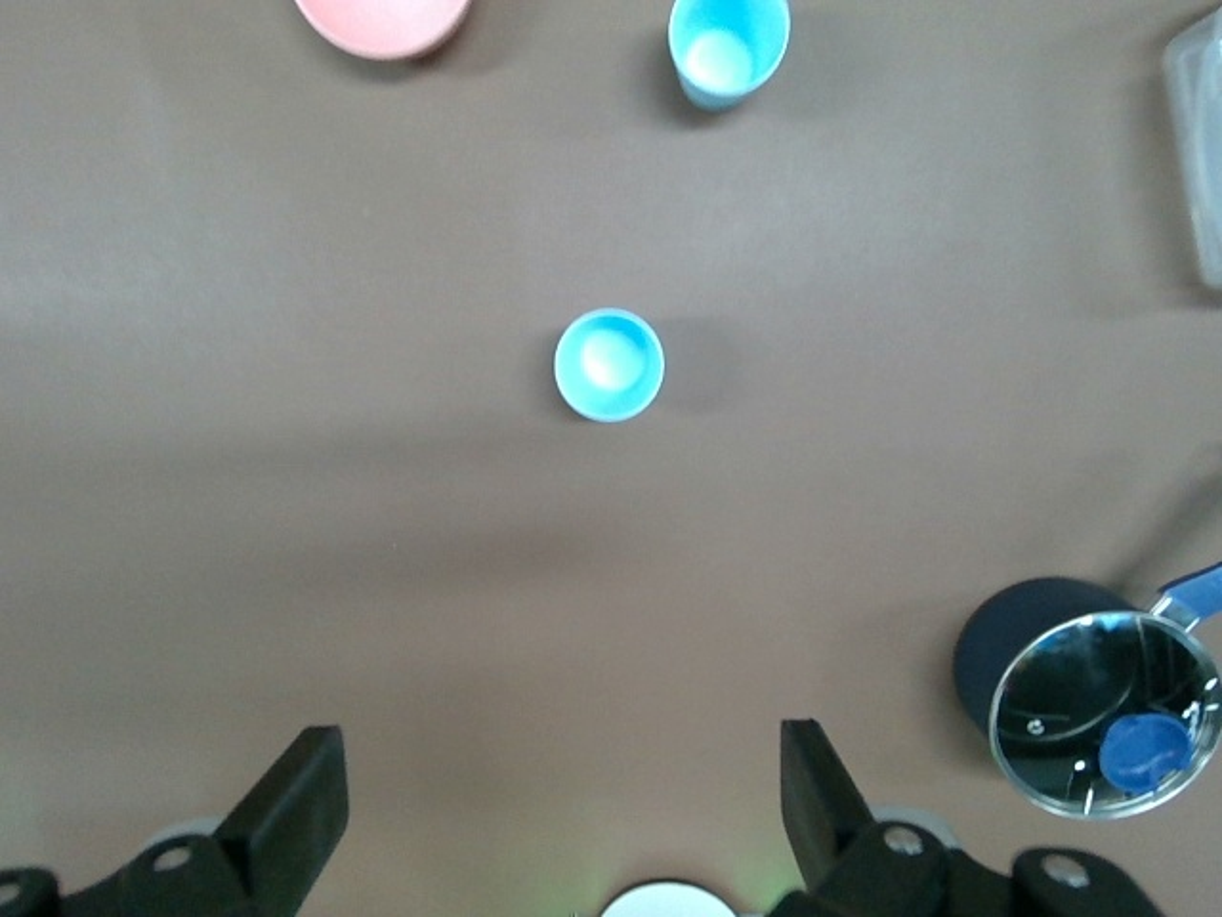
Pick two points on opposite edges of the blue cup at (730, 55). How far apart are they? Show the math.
True span ≈ 7.8 cm
Edge pixels: (673, 55), (783, 55)
Span in the image = 783 - 673 = 110 px
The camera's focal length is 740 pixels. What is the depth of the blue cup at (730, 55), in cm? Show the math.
Distance from the camera = focal length × true span / span in the image = 740 × 7.8 / 110 = 52.5 cm
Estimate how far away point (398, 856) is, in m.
0.699
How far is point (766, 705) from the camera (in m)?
0.646
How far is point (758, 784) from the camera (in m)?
0.661
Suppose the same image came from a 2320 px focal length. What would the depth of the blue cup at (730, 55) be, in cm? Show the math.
Distance from the camera = focal length × true span / span in the image = 2320 × 7.8 / 110 = 164.5 cm
